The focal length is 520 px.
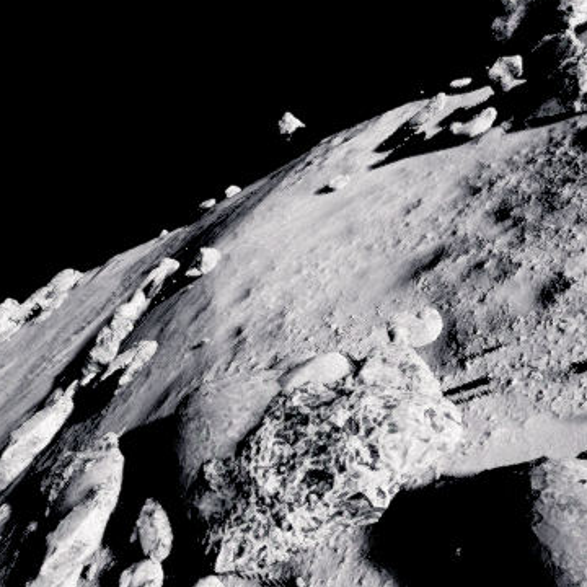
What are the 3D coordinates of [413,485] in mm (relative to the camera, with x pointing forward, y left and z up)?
(4086, -992, -1589)

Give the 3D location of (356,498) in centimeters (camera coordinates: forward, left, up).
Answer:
(342, -43, -142)

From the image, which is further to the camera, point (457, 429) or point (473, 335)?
point (473, 335)

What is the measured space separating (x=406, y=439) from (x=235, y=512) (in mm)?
1506

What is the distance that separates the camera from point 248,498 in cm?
389

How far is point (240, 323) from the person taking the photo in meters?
7.86

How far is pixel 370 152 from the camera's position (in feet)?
45.2

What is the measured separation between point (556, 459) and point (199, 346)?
18.9 feet

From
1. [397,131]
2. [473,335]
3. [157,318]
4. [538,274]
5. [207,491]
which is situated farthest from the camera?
[397,131]

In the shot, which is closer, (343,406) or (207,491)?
(343,406)

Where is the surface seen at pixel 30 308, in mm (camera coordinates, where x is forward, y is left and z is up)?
(28734, 14172, -1036)

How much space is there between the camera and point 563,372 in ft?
14.4

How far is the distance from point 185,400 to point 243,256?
5.90 m

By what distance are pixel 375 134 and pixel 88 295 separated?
45.6 feet

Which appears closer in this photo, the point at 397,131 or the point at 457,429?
the point at 457,429

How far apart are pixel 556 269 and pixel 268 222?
7.84 metres

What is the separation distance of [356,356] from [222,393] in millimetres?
1738

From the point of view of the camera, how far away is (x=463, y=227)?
7.84 meters

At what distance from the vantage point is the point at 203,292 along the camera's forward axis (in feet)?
34.0

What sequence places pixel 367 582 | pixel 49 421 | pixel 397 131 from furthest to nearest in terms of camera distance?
pixel 397 131, pixel 49 421, pixel 367 582

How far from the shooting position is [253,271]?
9854 mm

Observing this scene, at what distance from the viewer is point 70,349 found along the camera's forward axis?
1746 cm

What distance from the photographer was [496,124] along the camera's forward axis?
1120 cm
